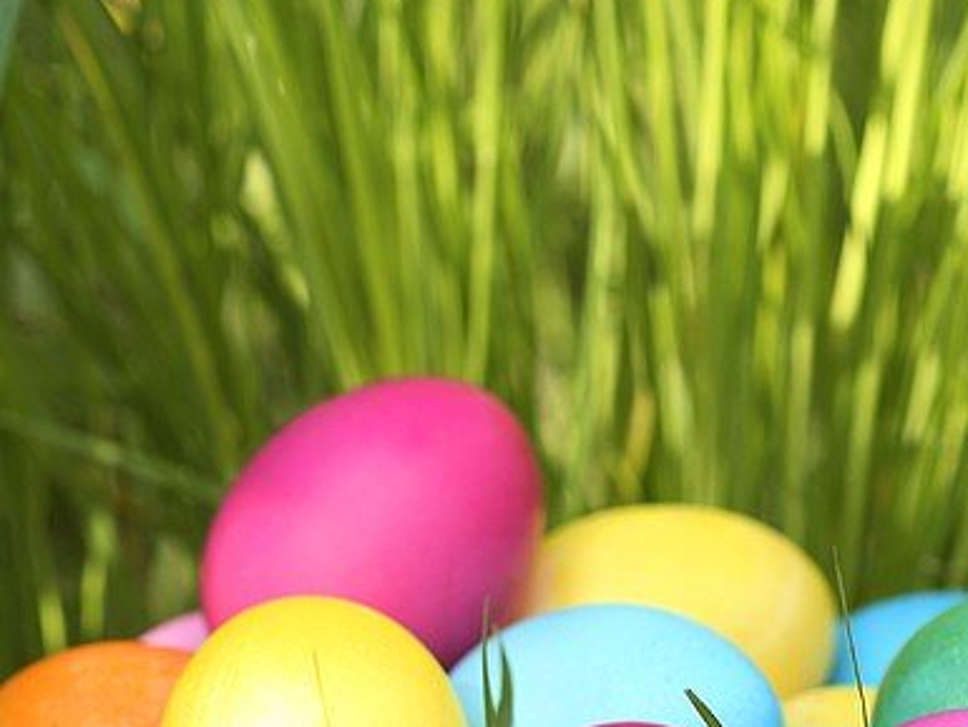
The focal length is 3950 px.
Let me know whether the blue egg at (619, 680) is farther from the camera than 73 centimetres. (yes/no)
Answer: No.
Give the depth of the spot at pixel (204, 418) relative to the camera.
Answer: 73.4 centimetres.
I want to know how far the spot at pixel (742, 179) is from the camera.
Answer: 67.3 centimetres.
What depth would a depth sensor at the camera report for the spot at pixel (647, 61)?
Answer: 69.8 centimetres.
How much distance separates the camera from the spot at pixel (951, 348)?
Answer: 66.7 centimetres.
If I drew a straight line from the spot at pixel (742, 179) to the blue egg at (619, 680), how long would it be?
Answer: 13.1 centimetres.
